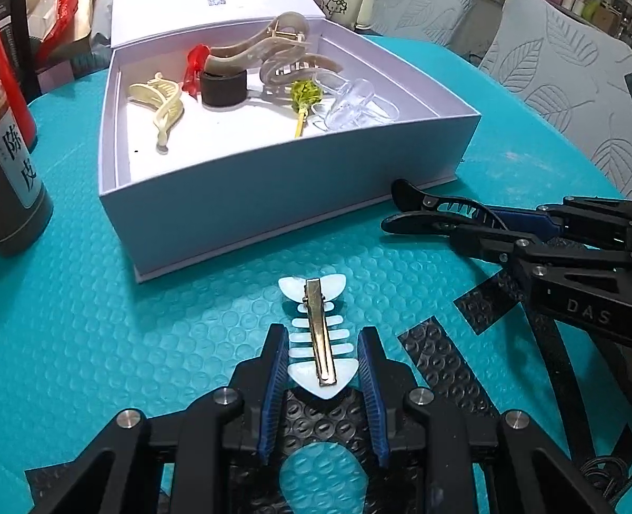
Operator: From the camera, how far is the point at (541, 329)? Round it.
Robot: 0.15 m.
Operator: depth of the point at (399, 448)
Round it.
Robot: 0.07 m.
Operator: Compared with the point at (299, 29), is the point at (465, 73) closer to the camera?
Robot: No.
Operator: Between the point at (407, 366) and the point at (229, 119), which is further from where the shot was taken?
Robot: The point at (229, 119).
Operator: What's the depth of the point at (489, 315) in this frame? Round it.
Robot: 0.16 m.
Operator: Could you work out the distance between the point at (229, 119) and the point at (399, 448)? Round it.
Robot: 0.24 m.
